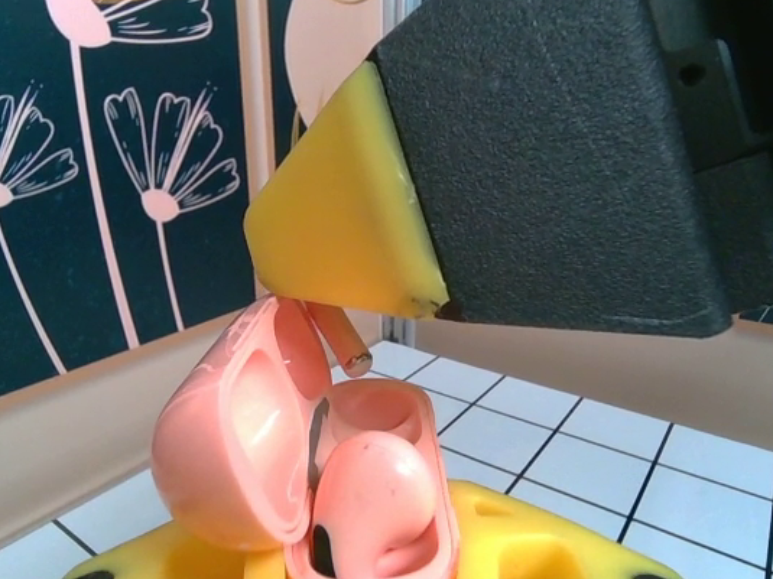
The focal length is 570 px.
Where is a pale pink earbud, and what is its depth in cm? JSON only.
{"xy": [374, 501], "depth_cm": 6.6}
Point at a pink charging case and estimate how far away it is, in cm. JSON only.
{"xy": [230, 443], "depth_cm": 5.8}
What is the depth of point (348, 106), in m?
0.073
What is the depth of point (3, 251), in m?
0.452
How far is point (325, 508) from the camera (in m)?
0.067
